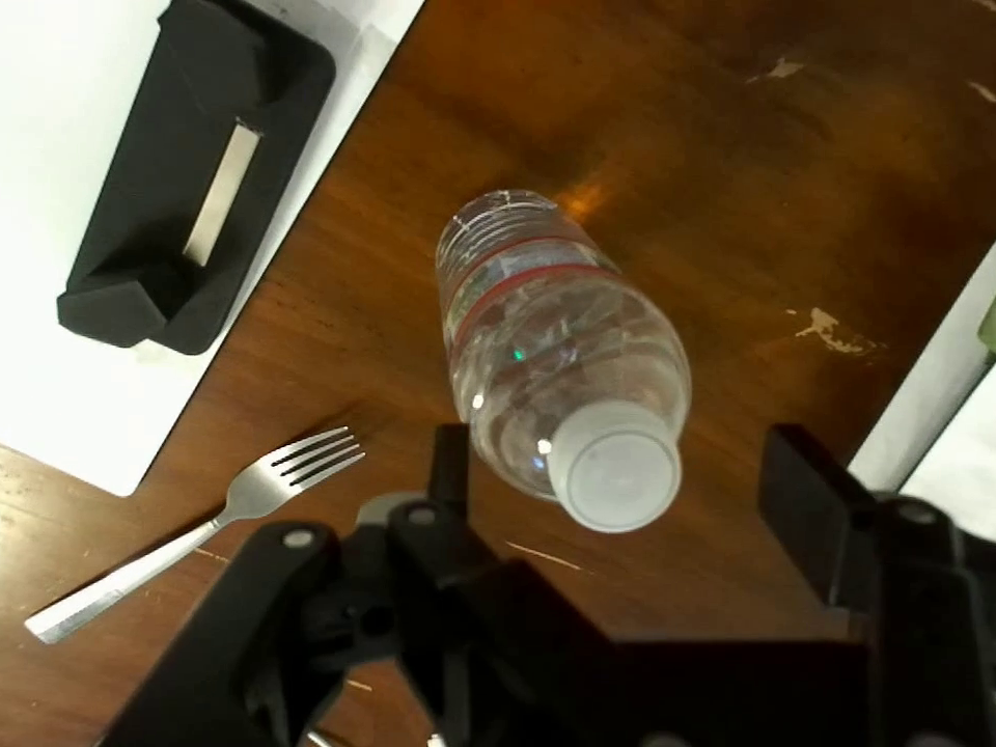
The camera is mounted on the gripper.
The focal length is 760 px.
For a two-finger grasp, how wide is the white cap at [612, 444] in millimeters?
approximately 28mm
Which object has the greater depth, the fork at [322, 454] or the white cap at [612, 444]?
the fork
